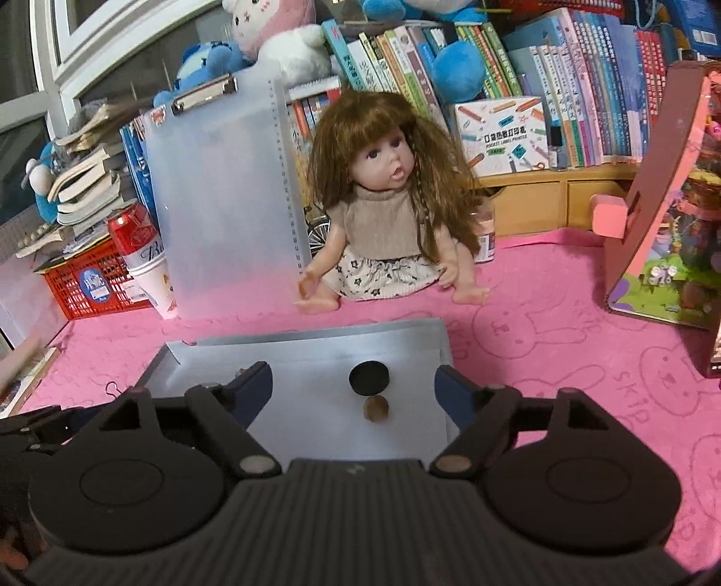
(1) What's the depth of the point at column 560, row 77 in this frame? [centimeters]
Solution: 30.6 centimeters
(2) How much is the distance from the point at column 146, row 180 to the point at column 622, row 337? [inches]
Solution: 24.6 inches
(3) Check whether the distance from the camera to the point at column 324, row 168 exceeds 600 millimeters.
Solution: Nope
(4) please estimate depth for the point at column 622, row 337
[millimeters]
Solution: 233 millimeters
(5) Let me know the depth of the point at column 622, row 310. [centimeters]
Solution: 24.9 centimeters
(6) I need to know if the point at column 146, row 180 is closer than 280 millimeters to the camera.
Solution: Nope
